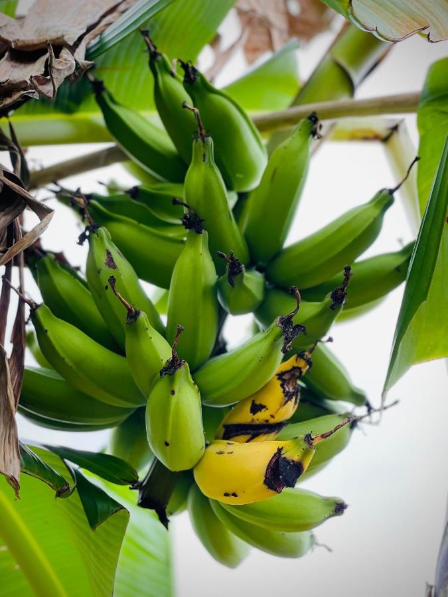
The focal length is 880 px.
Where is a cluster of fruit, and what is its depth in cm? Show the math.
Position in the image: (206, 286)
Opposite edges: (147, 36), (238, 561)
Apparent size = sqrt((238 - 147)^2 + (561 - 36)^2) = 533 px
Actual size ≈ 37.0 cm
Depth = focal length * actual size / apparent size = 880 * 37.0 / 533 = 61.1 cm
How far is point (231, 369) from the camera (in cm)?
56.1
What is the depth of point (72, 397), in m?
0.60
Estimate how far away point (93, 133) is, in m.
0.78
